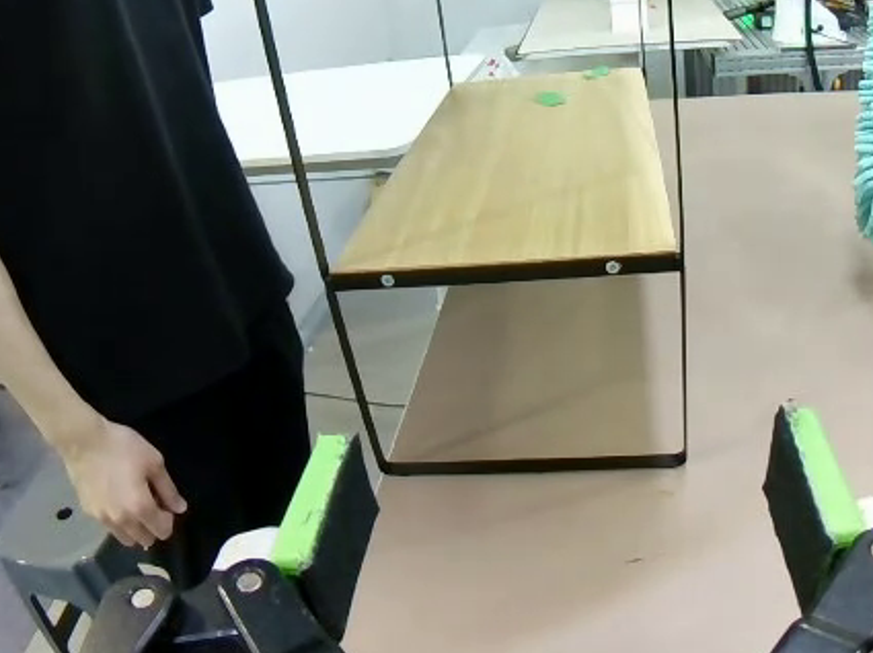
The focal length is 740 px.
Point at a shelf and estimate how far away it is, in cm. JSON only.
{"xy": [510, 175], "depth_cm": 51.7}
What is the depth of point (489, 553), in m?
0.417
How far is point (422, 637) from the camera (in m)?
0.365
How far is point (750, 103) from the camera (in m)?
1.103
